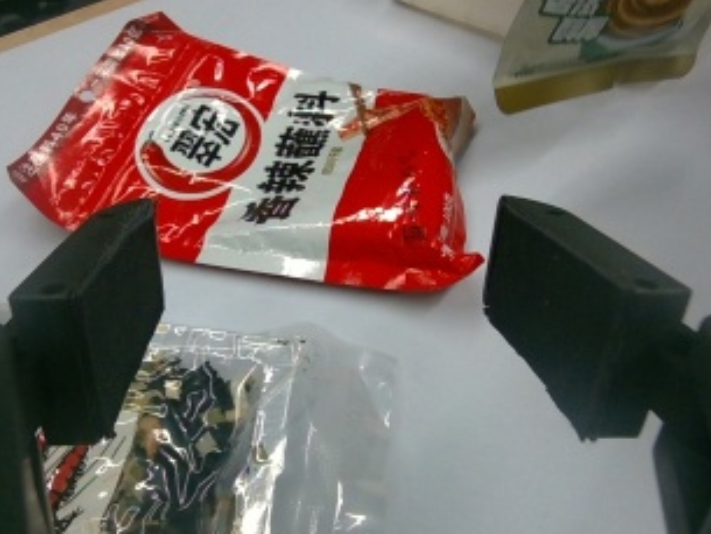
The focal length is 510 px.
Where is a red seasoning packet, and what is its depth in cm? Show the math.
Pixel: (292, 164)
Edge pixels: (63, 107), (462, 220)
Size in the image = sqrt((462 - 63)^2 + (220 - 107)^2) = 415 px
Real size: about 21.0 cm
Depth = focal length * real size / size in the image = 510 * 21.0 / 415 = 25.8 cm
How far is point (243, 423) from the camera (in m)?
0.169
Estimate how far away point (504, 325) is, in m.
0.102
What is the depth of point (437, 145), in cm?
24.1
